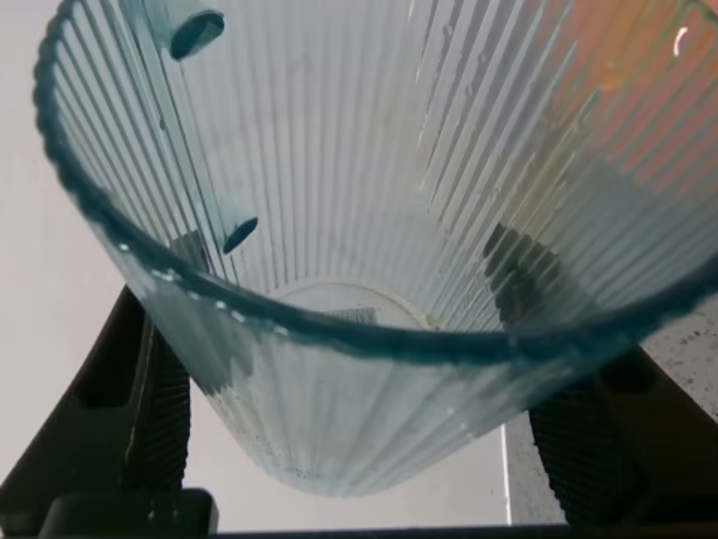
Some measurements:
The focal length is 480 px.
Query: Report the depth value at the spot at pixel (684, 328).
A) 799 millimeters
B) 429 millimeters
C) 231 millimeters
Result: C
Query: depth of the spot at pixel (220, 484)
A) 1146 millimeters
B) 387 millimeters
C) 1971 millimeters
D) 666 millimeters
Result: B
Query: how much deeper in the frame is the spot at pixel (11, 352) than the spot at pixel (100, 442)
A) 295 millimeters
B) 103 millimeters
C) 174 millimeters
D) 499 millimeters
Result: A
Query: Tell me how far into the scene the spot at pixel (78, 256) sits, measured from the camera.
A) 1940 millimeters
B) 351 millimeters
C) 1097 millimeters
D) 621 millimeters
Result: B
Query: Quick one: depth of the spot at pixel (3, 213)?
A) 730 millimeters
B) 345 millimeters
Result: B
